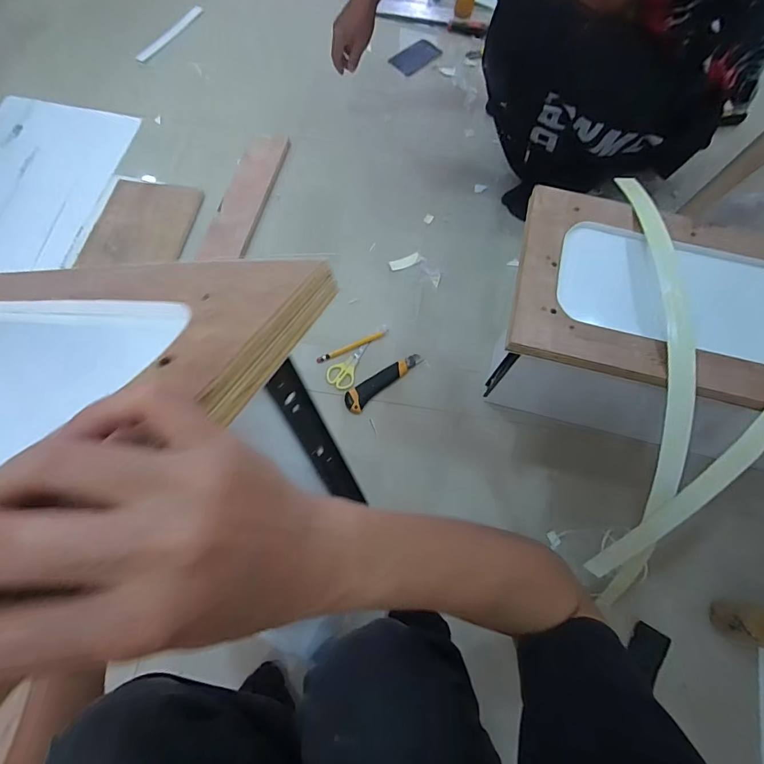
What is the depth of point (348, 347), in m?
0.78
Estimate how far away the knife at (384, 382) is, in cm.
75.8
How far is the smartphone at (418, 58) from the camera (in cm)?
107.4
